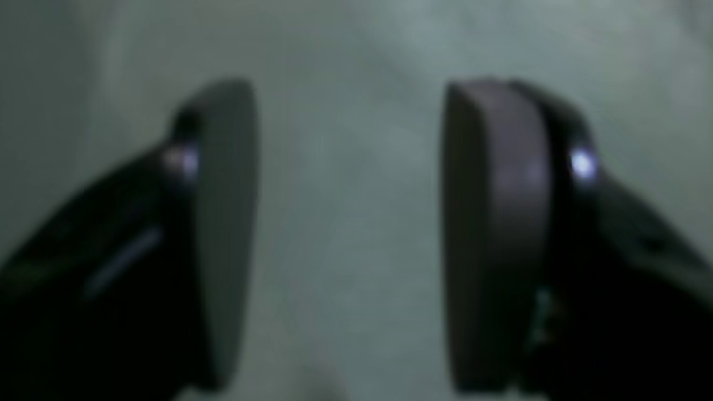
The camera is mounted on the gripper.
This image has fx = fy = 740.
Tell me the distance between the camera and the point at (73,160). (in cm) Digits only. 22
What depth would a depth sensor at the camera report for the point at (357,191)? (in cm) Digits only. 21
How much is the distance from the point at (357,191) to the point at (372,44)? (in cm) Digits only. 4
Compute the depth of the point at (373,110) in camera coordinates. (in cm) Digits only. 21
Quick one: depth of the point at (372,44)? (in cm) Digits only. 21
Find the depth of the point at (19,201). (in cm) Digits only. 22
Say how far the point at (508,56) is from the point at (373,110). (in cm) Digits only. 4
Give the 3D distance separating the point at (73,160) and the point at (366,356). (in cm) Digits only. 10
